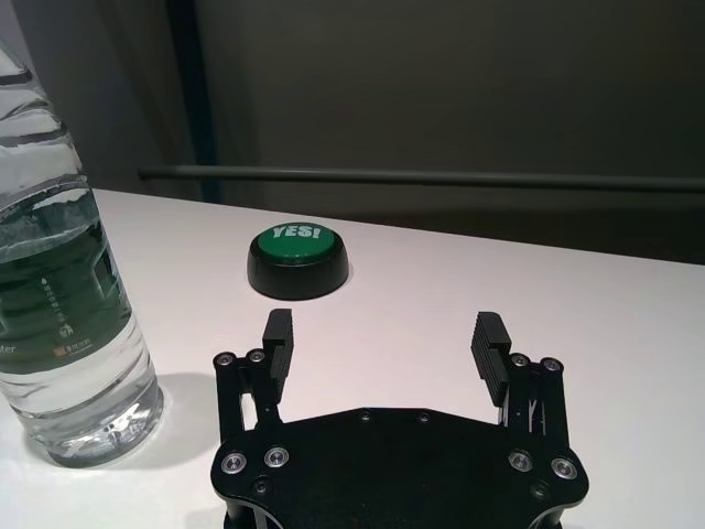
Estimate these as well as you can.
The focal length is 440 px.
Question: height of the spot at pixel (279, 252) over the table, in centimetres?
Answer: 3.7 cm

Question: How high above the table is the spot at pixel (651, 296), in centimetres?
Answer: 0.0 cm

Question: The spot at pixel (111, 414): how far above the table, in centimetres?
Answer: 3.1 cm

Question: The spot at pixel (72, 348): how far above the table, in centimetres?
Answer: 7.9 cm

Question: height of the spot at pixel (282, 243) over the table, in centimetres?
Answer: 4.0 cm

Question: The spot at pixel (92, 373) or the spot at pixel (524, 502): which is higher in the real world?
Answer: the spot at pixel (524, 502)

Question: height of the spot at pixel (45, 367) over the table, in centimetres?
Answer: 7.4 cm

